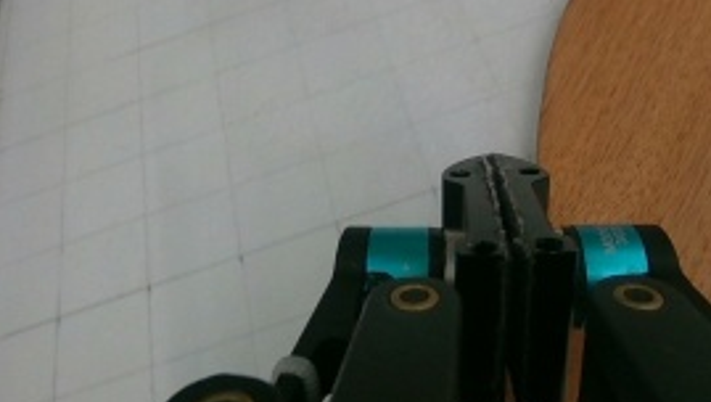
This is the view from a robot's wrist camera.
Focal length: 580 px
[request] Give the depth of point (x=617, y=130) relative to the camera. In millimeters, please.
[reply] 123 millimeters
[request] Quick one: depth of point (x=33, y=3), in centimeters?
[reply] 21.0 centimeters
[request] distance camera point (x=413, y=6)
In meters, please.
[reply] 0.161 meters
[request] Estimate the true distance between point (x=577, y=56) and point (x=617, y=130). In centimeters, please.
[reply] 2.3 centimeters
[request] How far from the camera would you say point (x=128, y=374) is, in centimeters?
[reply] 13.6 centimeters
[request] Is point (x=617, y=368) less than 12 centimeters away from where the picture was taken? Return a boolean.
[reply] true
